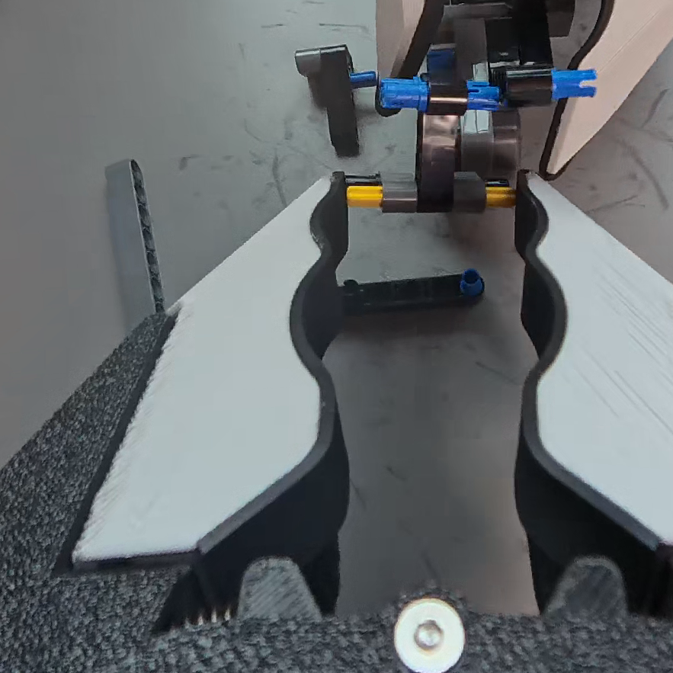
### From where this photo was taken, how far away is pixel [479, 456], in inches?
Approximately 6.4 in.

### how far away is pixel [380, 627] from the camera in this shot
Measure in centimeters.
Approximately 5.7 cm.

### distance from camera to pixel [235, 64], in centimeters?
Approximately 20.4 cm.

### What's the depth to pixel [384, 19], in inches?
Approximately 5.5 in.

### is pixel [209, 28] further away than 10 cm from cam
Yes.

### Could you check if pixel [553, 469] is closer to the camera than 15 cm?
Yes.

